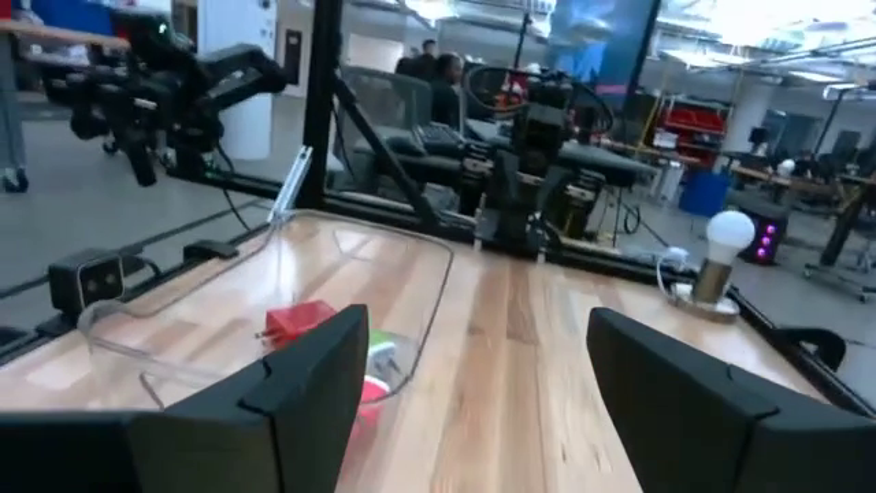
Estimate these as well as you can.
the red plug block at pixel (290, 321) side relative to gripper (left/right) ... left
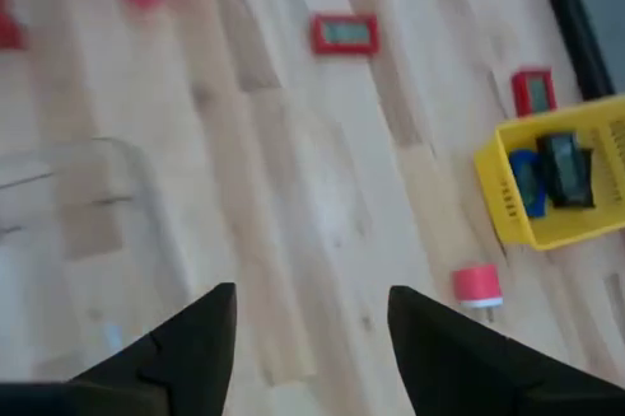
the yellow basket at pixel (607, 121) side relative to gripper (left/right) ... right
